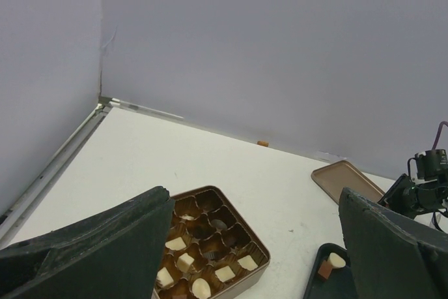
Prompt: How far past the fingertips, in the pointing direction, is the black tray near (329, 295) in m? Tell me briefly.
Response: Something like 0.051 m.

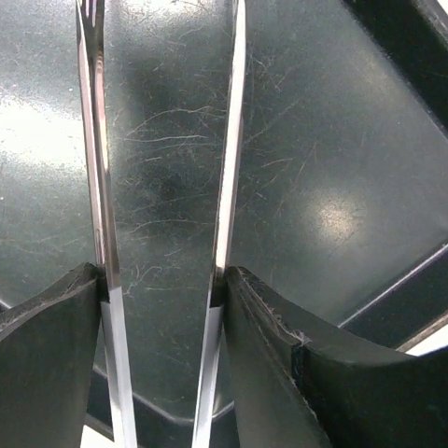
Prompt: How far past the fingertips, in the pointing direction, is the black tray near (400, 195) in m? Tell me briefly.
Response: Something like 0.049 m.

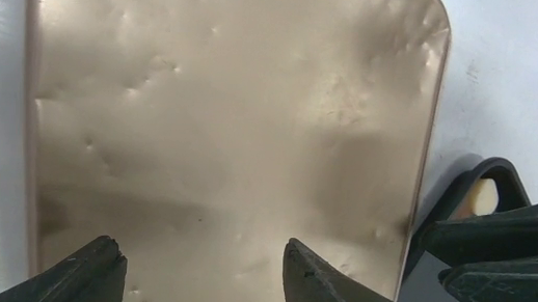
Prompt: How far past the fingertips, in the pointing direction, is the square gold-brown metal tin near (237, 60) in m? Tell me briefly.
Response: Something like 0.066 m.

